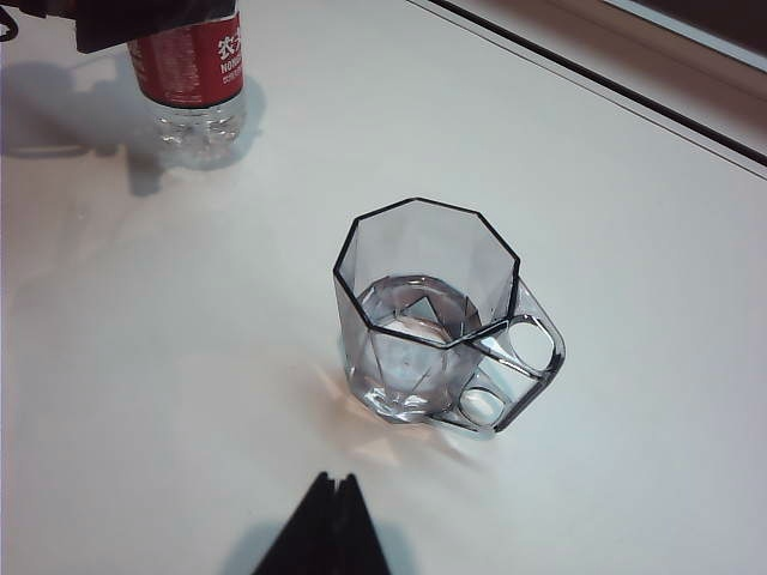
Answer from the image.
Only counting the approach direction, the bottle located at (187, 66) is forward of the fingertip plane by 10.1 in.
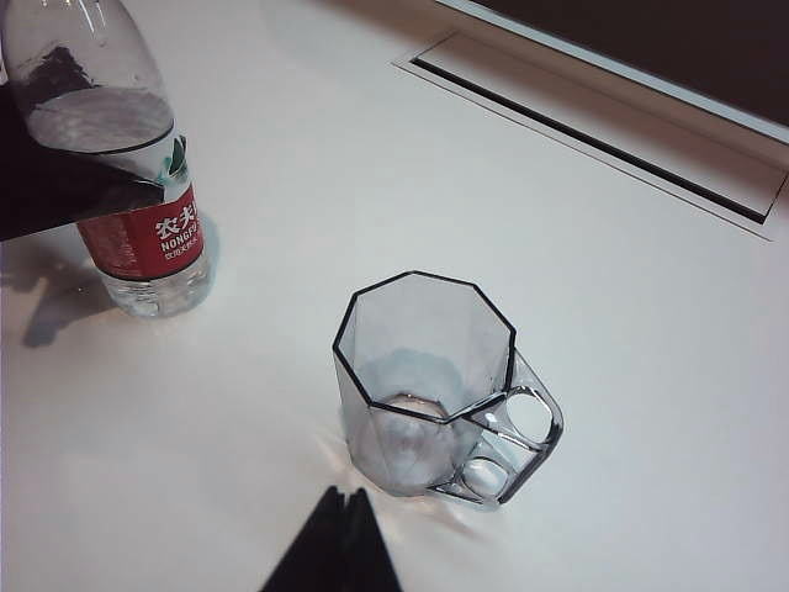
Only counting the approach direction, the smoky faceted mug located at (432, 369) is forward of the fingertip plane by 7.3 in.
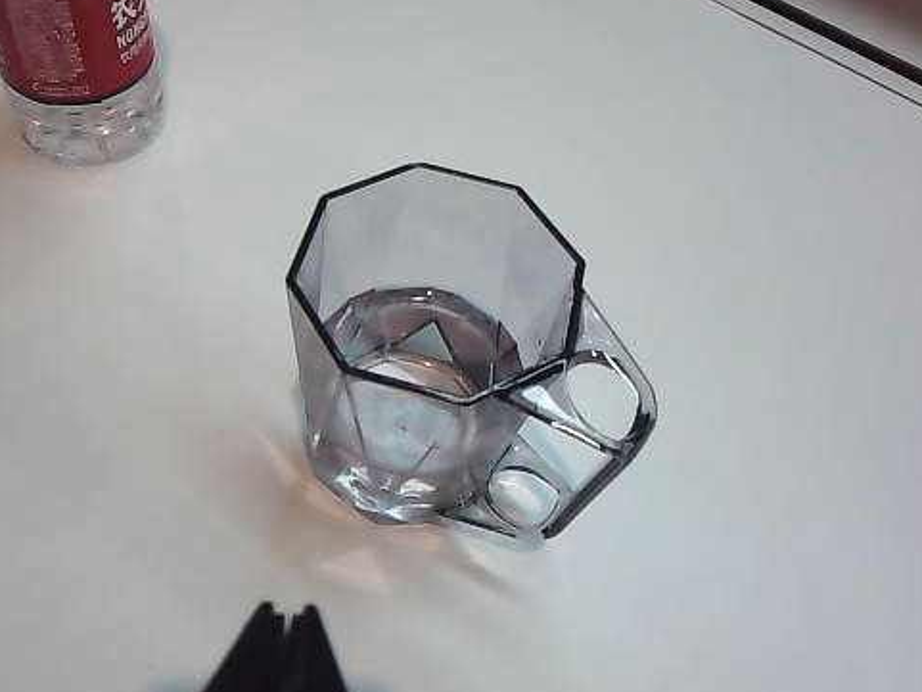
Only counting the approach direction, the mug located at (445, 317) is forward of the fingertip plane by 7.5 in.
